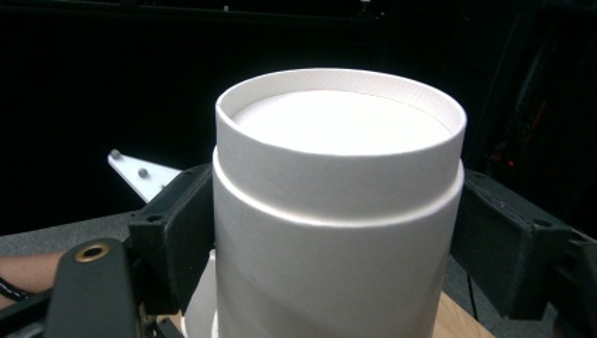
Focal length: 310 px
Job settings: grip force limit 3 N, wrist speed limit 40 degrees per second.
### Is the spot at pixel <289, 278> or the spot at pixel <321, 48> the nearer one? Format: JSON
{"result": "spot at pixel <289, 278>"}

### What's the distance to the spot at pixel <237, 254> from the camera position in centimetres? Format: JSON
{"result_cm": 7.0}

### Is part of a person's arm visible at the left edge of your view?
Yes, it is.

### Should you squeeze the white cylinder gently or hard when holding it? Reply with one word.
Gently

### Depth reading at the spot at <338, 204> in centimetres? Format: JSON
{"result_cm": 5.8}

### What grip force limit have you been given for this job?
3 N

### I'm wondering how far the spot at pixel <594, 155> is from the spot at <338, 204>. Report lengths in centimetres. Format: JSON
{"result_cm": 168.4}

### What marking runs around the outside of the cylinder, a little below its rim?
A raised ridge or step runs around it.

